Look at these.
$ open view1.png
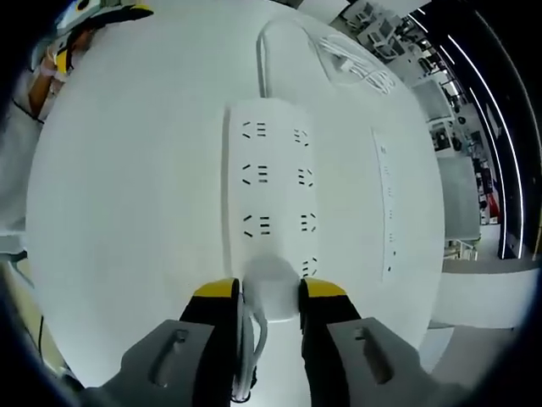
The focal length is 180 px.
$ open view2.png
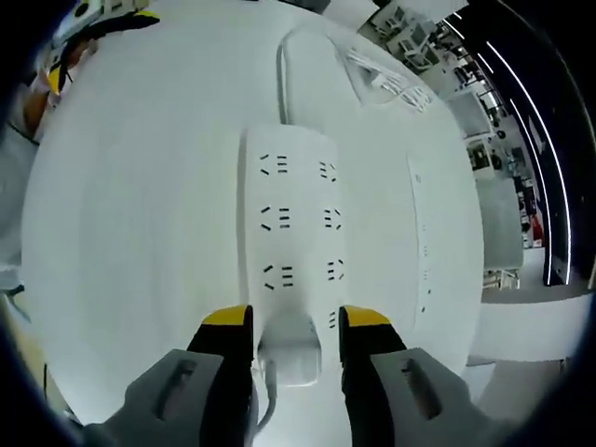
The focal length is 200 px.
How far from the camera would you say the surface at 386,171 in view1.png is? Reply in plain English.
The estimated depth of the surface at 386,171 in view1.png from the camera is 28.1 cm.

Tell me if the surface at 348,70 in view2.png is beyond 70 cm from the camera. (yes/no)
no

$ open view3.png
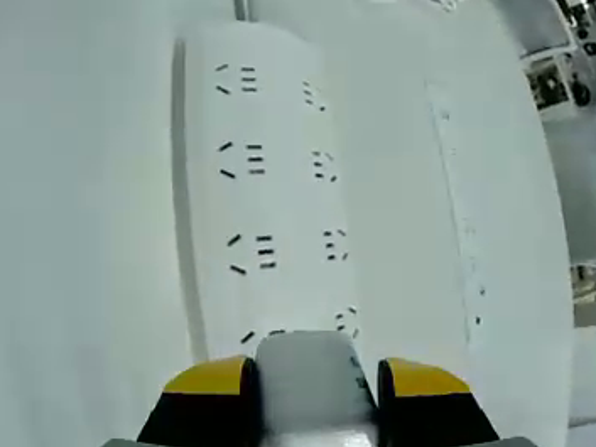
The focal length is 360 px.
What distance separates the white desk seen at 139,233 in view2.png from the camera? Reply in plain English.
The picture puts the white desk seen at 139,233 in view2.png at a depth of 12.2 cm.

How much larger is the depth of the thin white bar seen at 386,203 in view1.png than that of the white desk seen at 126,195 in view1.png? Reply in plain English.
The distance from the camera to the thin white bar seen at 386,203 in view1.png minus the distance to the white desk seen at 126,195 in view1.png comes out to 14.1 cm.

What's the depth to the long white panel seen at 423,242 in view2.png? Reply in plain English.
By my estimate, the long white panel seen at 423,242 in view2.png is 27.3 cm from the camera.

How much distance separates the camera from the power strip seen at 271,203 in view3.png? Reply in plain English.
The distance from the camera to the power strip seen at 271,203 in view3.png comes out to 16.5 cm.

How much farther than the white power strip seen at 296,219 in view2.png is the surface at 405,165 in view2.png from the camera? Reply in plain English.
The surface at 405,165 in view2.png is farther from the camera than the white power strip seen at 296,219 in view2.png by 12.9 cm.

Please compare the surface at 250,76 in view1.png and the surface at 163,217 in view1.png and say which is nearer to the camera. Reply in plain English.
Looking at the surface at 250,76 in view1.png and the surface at 163,217 in view1.png, what sits nearer the lens is the surface at 163,217 in view1.png.

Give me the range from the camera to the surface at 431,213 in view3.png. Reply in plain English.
The surface at 431,213 in view3.png has a depth from the camera of 30.0 cm.

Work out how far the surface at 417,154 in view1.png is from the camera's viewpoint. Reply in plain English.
The range from the camera to the surface at 417,154 in view1.png is 38.7 cm.

